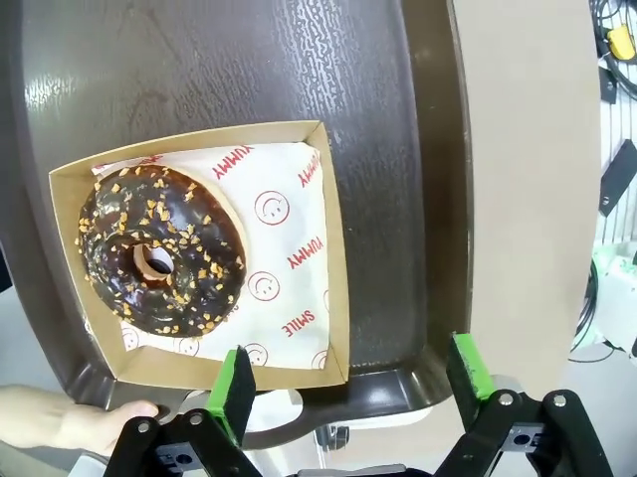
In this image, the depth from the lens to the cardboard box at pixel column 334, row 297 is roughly 154 millimeters.
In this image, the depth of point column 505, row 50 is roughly 332 millimeters.
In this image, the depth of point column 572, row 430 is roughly 70 millimeters.
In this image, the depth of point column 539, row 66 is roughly 334 millimeters.
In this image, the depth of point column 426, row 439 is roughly 544 millimeters.
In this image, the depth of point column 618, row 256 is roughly 534 millimeters.
